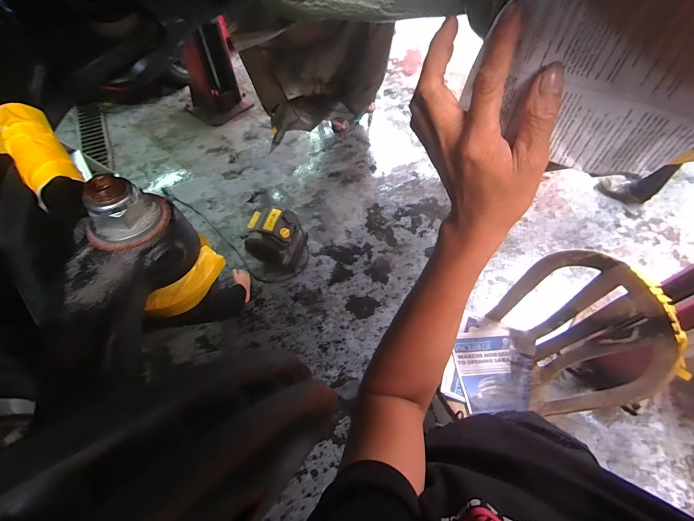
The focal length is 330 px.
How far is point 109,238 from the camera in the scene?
0.119 metres

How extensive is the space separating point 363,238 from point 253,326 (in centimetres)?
83.6

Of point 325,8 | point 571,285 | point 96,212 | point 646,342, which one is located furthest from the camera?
point 571,285

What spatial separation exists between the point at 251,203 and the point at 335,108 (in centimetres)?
111.2

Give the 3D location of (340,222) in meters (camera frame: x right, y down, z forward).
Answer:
(-0.041, -0.244, 2.096)

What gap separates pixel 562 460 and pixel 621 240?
2.265 meters

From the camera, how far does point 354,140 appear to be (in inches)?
101.53

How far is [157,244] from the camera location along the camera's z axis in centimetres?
12.7

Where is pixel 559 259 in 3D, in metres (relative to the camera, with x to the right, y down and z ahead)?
(0.650, -0.003, 0.998)

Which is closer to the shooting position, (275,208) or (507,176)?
(507,176)

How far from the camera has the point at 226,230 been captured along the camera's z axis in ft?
6.758

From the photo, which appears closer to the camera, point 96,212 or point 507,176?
point 96,212

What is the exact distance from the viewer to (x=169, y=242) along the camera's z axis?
13.1 cm

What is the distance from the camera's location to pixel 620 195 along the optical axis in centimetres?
223.3

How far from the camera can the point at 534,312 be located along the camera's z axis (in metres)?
1.879

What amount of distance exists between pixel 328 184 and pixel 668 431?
7.013 feet

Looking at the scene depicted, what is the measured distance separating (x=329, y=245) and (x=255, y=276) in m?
0.468

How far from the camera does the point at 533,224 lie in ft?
7.034

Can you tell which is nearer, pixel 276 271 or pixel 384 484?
pixel 384 484

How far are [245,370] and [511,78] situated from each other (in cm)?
161.5

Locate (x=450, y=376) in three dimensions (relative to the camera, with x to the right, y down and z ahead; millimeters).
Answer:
(359, 401, 1133)

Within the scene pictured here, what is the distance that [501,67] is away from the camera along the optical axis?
0.699ft

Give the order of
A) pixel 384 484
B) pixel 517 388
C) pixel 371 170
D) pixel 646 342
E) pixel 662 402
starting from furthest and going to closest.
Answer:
pixel 371 170, pixel 662 402, pixel 517 388, pixel 646 342, pixel 384 484
